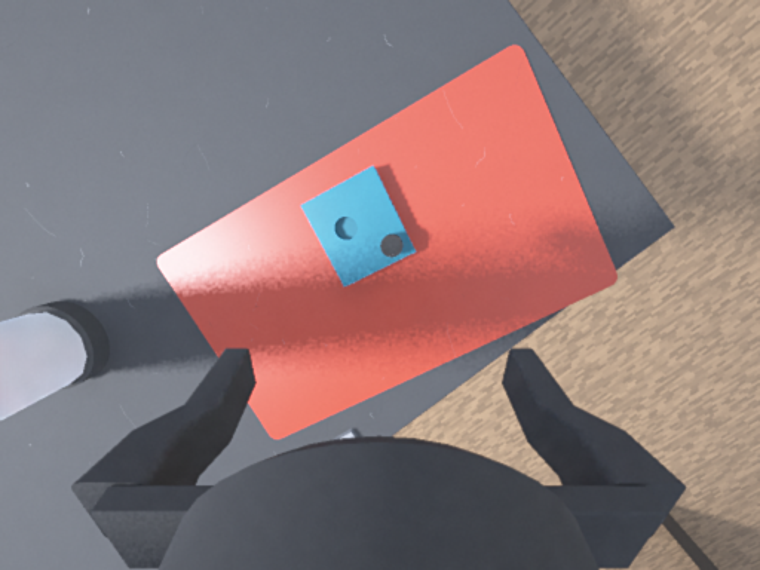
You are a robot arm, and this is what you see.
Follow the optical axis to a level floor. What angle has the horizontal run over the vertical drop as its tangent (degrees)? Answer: 13
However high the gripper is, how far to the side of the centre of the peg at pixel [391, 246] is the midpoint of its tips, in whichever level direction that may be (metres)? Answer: 0.02
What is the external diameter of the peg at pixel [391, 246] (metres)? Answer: 0.02
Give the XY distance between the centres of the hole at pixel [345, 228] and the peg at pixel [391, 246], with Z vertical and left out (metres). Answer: 0.04
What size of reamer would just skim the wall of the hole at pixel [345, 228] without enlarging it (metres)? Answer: 0.02
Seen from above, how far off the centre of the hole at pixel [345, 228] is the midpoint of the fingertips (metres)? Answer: 0.06
